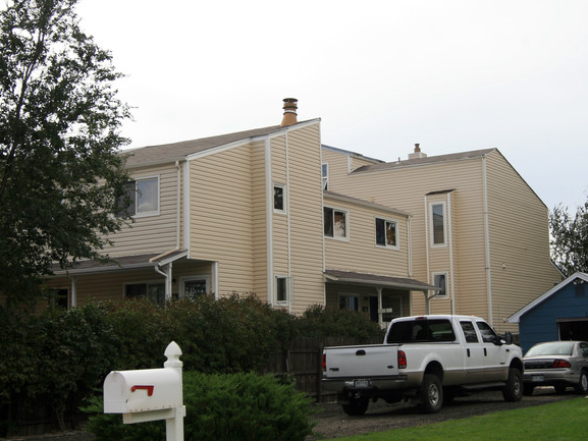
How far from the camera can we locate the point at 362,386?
53.7ft

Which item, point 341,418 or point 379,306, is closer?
point 341,418

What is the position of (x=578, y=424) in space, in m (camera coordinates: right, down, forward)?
(4.34, 3.11, 12.70)

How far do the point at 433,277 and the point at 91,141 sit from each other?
943 inches

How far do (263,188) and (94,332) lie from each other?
12.1 meters

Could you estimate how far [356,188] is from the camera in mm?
40338

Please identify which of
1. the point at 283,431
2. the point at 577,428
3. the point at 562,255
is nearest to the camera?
the point at 283,431

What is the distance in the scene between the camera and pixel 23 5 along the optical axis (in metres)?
15.3

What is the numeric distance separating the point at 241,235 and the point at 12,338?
12.8m

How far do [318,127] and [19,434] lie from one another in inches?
688

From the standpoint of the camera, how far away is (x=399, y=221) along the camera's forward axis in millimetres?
33523

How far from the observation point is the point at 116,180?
16.4 m

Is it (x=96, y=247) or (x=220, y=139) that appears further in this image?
(x=220, y=139)

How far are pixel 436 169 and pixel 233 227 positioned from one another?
15485 mm

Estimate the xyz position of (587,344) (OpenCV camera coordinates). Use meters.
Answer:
(8.01, 3.40, 22.72)

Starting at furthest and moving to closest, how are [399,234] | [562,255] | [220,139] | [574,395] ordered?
[562,255], [399,234], [220,139], [574,395]

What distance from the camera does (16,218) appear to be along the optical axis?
569 inches

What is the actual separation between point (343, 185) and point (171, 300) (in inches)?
945

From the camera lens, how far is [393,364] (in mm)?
16215

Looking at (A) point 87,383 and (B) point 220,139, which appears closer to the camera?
(A) point 87,383

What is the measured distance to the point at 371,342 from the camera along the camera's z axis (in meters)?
22.5

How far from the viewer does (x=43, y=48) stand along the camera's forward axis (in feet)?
50.5

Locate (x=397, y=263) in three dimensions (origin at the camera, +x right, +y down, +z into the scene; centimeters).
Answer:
(412, 170, 3299)
